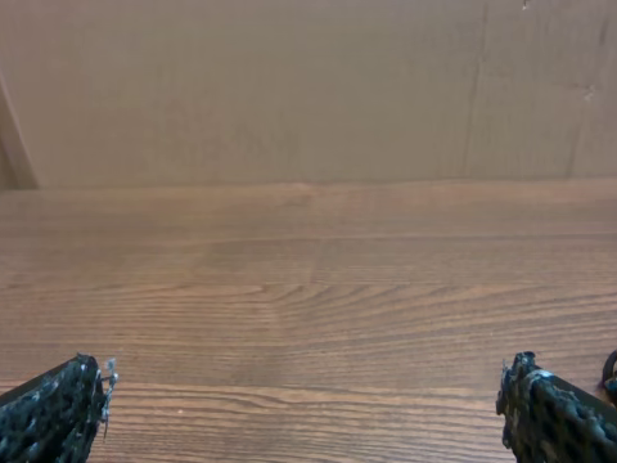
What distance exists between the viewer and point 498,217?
1.619 feet

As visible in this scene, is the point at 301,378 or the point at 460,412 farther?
the point at 301,378

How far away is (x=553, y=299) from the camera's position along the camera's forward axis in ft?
1.19

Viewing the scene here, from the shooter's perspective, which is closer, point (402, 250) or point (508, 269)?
point (508, 269)

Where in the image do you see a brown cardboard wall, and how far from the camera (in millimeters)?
[283,90], 564 millimeters

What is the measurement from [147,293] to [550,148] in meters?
0.55

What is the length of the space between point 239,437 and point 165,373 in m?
0.09

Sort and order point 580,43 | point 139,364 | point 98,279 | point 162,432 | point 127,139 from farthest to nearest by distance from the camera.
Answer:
1. point 127,139
2. point 580,43
3. point 98,279
4. point 139,364
5. point 162,432

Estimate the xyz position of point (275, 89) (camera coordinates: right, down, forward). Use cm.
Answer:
(-4.4, -19.2, 56.4)

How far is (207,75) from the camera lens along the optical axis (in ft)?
1.85

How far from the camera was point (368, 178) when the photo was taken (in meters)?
0.61

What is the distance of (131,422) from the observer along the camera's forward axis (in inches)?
11.00

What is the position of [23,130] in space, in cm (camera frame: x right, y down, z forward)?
(-43.0, -15.2, 62.5)

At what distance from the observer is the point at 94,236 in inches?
20.32

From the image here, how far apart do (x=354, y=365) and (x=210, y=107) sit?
42.2cm

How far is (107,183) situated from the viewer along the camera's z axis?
0.66 metres

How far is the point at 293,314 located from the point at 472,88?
388 mm

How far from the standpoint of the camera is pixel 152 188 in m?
0.64
